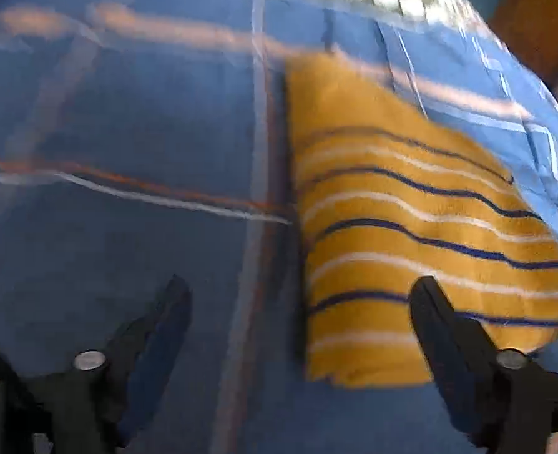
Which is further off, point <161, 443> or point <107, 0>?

Point <107, 0>.

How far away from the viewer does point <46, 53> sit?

~27.4 cm.

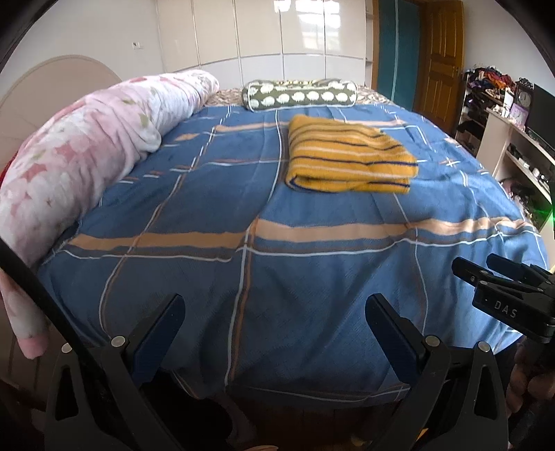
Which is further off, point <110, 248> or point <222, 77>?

Point <222, 77>.

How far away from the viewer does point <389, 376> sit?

~14.5 cm.

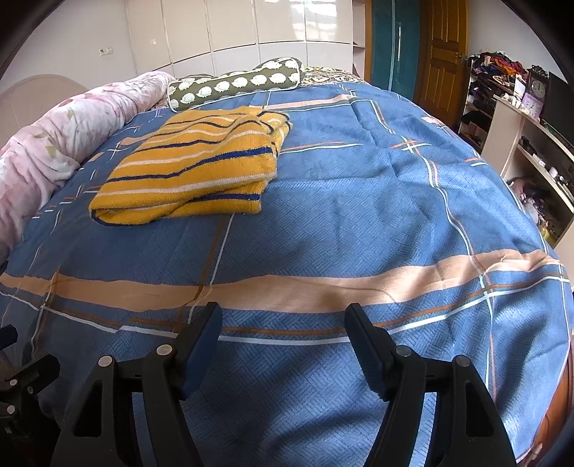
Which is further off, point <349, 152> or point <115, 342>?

Point <349, 152>.

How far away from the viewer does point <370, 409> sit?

~9.0 cm.

